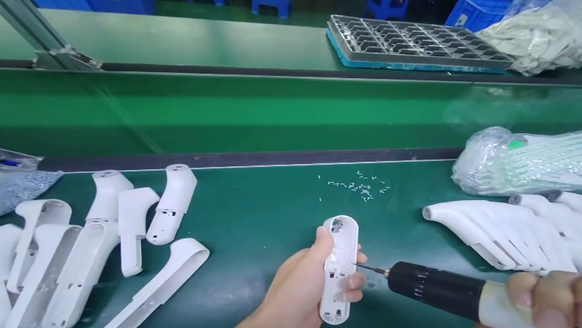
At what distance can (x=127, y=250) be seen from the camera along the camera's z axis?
262 mm

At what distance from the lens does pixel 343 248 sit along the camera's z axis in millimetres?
244

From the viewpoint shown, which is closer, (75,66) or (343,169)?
(343,169)

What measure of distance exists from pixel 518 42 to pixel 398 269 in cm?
93.8

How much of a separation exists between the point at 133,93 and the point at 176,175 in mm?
487

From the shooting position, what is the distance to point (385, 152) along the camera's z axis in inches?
16.92

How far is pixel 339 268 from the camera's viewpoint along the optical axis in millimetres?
225

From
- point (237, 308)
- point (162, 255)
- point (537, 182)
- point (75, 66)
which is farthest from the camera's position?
point (75, 66)

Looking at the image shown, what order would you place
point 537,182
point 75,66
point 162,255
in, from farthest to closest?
point 75,66
point 537,182
point 162,255

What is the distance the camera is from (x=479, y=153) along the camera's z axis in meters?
0.36

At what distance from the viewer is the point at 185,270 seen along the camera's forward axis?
25.9 centimetres

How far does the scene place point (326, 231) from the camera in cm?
23.5

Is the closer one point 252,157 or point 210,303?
point 210,303

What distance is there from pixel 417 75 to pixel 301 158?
0.55 metres

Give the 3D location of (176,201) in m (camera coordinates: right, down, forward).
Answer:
(-0.153, 0.070, 0.329)

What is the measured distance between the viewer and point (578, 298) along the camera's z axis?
85 millimetres

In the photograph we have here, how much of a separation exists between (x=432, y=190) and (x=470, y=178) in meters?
0.06

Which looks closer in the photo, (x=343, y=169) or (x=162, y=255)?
(x=162, y=255)

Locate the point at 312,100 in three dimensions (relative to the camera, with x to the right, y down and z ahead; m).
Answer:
(0.091, -0.320, 0.996)

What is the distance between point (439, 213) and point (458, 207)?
3.5cm

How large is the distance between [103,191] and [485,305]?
16.56 inches

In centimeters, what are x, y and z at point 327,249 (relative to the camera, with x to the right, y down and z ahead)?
(3.6, 11.2, 21.4)

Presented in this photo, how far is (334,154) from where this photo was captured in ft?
1.36
